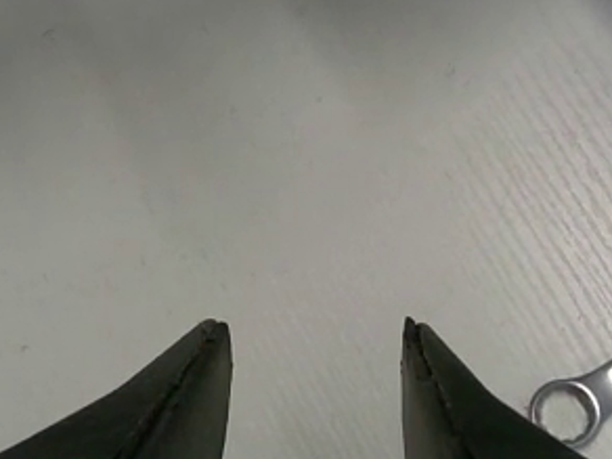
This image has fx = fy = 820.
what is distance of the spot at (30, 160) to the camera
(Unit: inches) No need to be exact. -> 14 inches.
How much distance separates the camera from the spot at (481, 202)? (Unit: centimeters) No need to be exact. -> 30 centimeters.
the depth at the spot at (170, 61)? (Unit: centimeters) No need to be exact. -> 36 centimeters.
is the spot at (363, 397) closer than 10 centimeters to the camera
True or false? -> False.
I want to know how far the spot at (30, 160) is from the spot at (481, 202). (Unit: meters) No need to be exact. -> 0.20 meters.
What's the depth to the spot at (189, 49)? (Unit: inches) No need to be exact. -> 14 inches.
